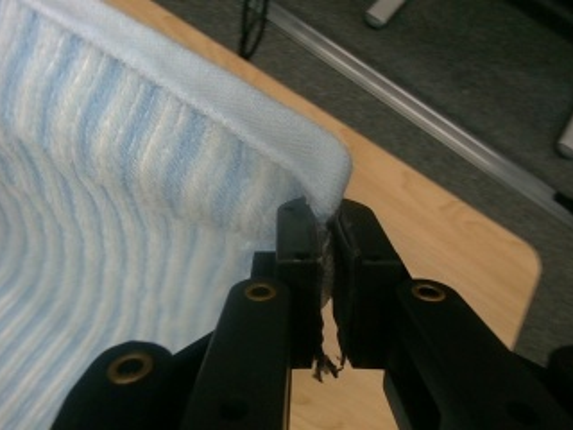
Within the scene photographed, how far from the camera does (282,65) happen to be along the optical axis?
1219 mm

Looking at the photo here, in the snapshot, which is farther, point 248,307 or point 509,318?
point 509,318

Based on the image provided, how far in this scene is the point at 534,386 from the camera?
0.051 metres

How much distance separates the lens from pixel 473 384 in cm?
5.1

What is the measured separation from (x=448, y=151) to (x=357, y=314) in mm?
1256

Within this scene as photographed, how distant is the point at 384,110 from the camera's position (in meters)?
1.224

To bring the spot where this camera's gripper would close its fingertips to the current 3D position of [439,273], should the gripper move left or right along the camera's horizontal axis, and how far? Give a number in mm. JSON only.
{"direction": "right", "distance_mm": 143}

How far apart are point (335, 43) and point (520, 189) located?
0.744 m

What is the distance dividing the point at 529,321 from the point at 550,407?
1243 millimetres

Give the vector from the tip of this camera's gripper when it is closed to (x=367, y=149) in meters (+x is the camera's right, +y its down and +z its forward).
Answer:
(0.079, -0.076, 0.304)

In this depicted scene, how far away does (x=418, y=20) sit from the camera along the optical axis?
1369 mm

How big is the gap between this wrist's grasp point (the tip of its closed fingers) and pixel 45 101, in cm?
14.6

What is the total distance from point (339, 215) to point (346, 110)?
1164 millimetres

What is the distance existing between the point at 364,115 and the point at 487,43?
0.597 metres

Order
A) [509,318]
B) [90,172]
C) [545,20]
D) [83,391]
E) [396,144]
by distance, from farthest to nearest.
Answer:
[545,20], [396,144], [509,318], [90,172], [83,391]

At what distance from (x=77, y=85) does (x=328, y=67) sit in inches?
46.24

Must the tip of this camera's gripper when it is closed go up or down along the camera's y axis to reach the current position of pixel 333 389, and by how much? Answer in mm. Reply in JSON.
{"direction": "down", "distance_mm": 142}

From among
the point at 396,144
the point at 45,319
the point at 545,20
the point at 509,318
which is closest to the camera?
the point at 45,319

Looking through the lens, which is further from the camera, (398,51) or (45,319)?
(398,51)

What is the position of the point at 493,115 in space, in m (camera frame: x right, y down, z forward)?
(0.684, -0.329, 1.288)

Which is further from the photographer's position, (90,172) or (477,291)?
(477,291)

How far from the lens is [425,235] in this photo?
0.395m

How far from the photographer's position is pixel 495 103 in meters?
1.307

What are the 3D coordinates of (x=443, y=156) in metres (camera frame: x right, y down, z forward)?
(0.483, -0.180, 1.205)

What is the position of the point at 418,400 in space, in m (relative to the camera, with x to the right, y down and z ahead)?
(0.022, 0.031, 0.064)

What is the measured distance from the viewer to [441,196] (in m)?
0.415

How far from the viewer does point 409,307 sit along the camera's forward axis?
67 mm
